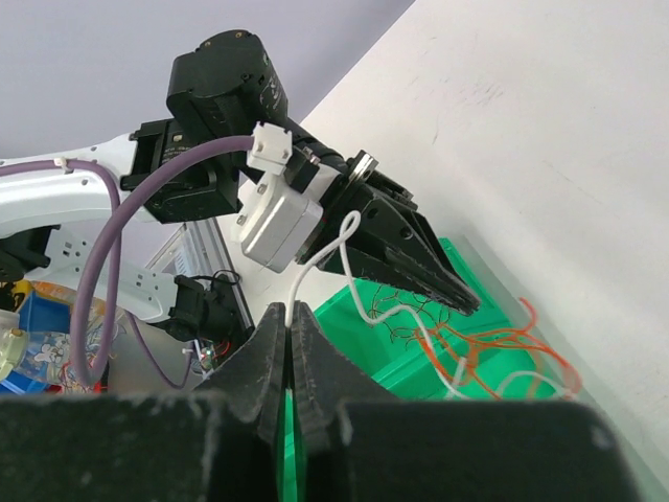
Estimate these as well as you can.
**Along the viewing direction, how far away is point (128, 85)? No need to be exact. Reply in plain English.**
I'd say 72 centimeters.

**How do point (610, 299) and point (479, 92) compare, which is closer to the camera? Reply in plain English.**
Point (610, 299) is closest.

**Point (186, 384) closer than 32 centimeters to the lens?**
no

